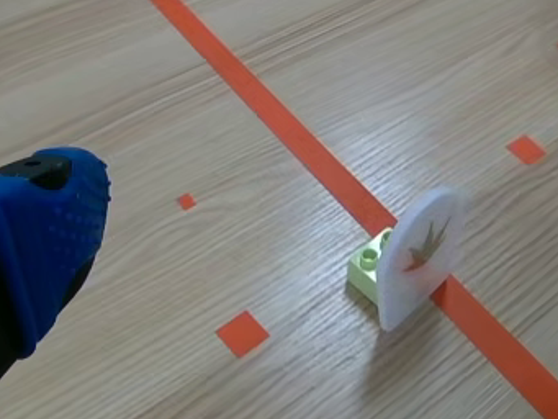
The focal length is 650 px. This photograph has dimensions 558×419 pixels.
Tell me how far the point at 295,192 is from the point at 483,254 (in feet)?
0.37

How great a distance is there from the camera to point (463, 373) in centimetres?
31.9

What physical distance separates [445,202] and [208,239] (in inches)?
5.51

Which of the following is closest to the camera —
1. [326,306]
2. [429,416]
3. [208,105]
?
[429,416]

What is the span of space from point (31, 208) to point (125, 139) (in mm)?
322

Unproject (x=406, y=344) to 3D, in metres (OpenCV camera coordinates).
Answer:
(0.065, 0.068, 0.329)

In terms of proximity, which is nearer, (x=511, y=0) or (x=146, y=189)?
(x=146, y=189)

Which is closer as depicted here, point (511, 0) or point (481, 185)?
point (481, 185)

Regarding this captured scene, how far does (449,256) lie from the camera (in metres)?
0.33

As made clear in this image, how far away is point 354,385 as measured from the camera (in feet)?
1.04

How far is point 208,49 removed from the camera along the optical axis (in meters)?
0.46

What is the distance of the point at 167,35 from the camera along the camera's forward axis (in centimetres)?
47.1

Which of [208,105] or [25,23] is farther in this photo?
[25,23]

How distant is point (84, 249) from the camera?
112 millimetres

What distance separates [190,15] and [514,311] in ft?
1.03

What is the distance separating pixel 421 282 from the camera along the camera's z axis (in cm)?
32.0

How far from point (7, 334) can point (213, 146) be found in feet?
1.04

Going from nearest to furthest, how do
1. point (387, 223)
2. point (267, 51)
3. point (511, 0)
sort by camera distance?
point (387, 223)
point (267, 51)
point (511, 0)

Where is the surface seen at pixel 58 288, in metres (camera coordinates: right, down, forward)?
(-0.035, 0.013, 0.107)

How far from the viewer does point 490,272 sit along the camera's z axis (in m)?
0.35

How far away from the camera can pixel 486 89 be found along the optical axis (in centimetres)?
43.8

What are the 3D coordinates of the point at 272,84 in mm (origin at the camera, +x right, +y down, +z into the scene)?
(-4, -87, 440)

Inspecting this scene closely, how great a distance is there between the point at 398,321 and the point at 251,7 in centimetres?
28.0
